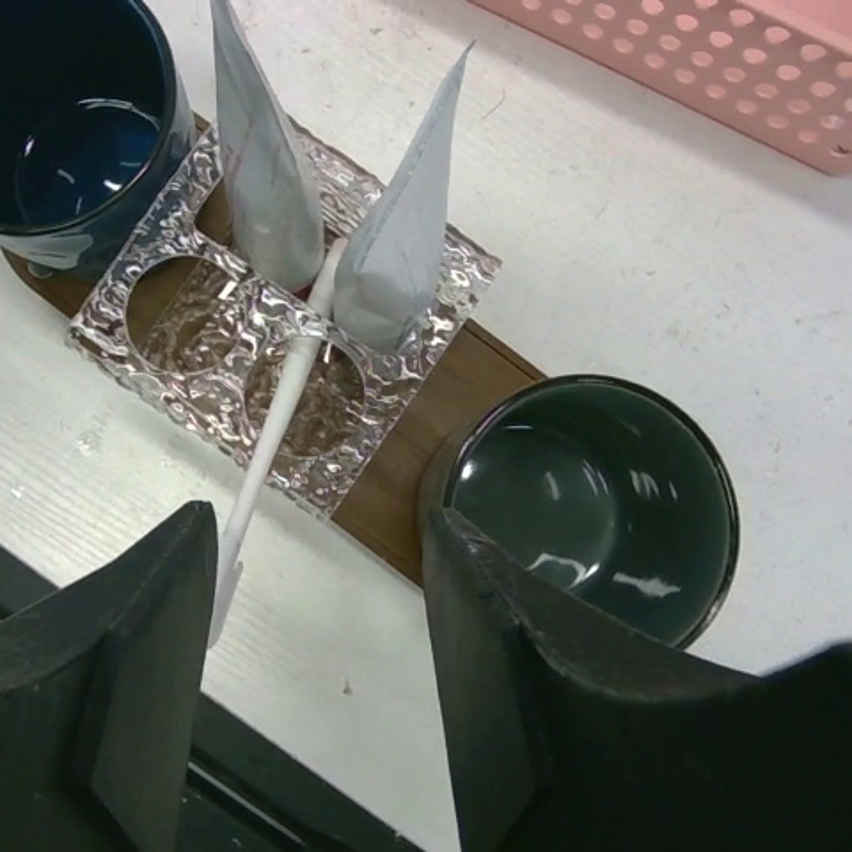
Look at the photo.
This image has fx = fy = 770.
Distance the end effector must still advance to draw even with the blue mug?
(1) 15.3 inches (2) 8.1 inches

(2) 8.1 inches

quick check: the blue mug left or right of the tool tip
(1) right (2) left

(2) left

